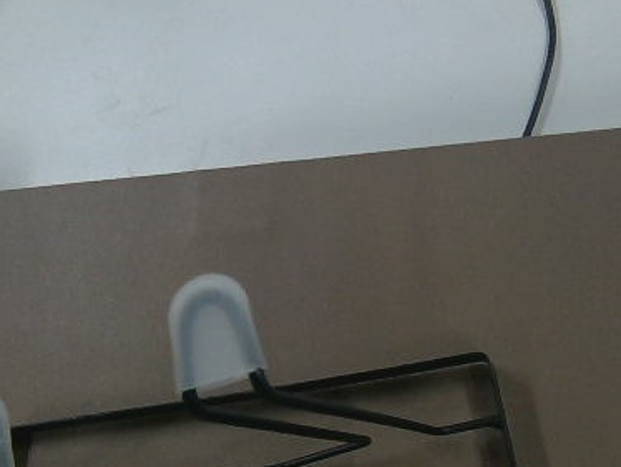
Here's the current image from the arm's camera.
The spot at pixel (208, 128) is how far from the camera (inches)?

20

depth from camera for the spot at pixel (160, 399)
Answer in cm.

34

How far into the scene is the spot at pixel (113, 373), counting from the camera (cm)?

35

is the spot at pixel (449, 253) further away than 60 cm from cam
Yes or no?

No

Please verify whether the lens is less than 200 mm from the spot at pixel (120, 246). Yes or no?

No

